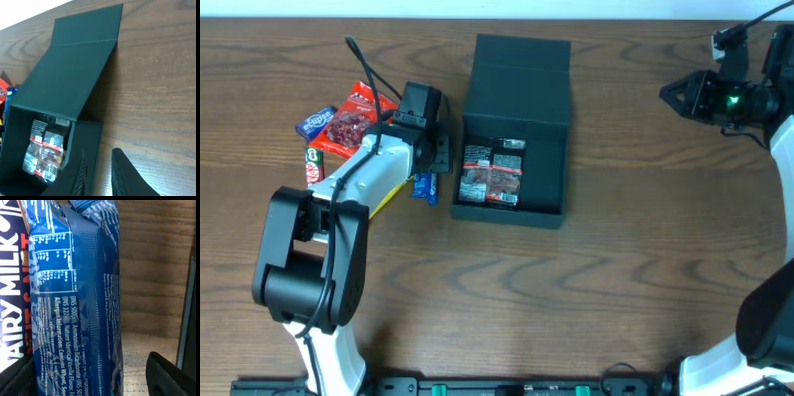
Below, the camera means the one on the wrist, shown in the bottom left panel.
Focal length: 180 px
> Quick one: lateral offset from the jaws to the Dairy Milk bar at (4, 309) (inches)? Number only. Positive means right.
-1.7
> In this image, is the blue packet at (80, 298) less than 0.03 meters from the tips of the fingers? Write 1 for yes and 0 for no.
0
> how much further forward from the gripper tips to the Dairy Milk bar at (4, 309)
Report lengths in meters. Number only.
0.008
